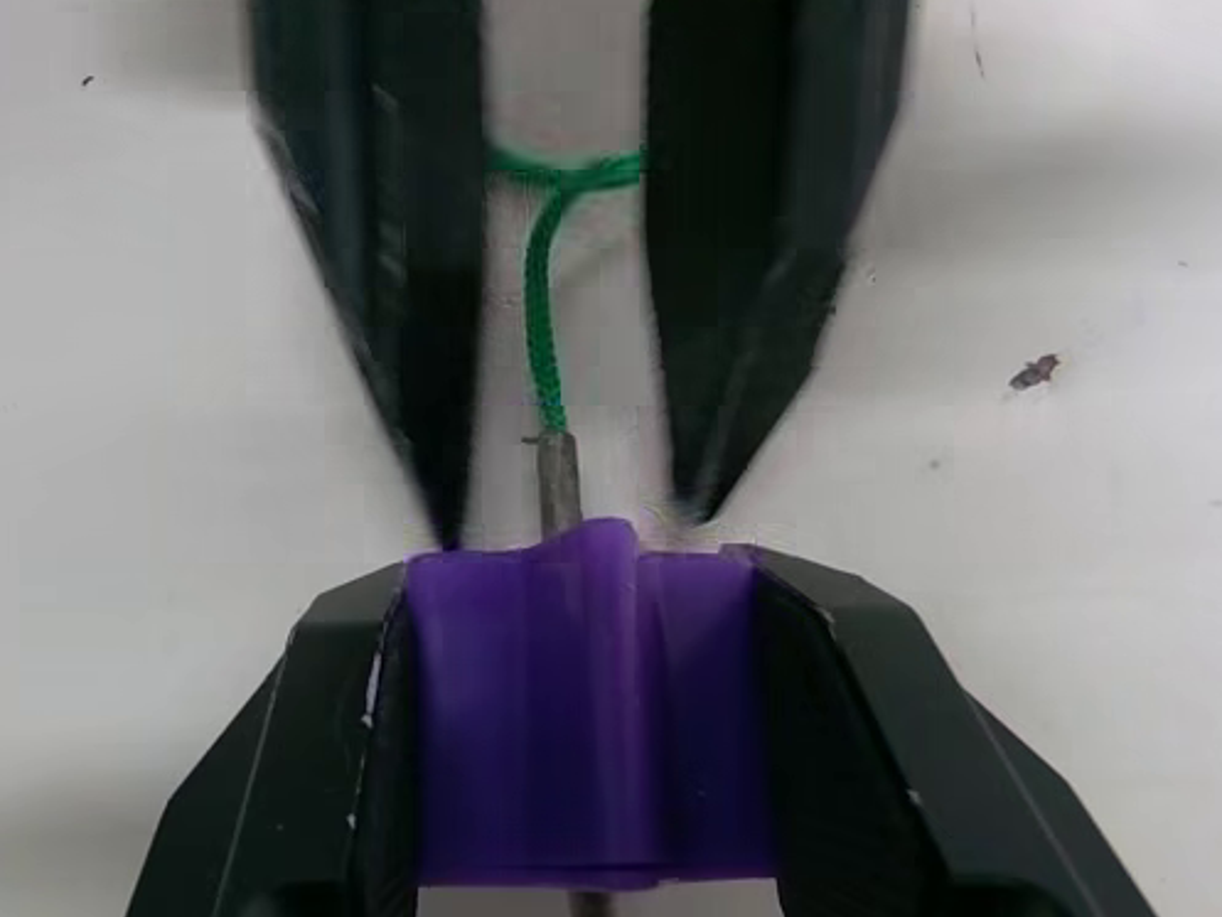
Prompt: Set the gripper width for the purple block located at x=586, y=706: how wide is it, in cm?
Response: 2.9 centimeters or so.

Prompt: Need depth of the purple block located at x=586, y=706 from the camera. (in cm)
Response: It's roughly 8.1 centimeters from the lens.

